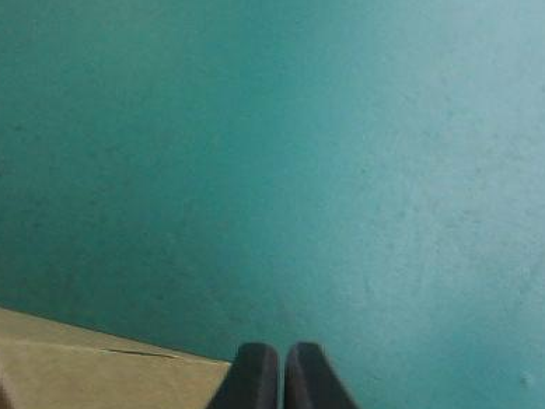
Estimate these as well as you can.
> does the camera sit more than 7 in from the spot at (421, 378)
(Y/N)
Y
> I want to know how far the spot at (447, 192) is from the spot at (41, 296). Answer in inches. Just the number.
8
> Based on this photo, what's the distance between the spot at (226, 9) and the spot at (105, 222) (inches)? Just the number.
5
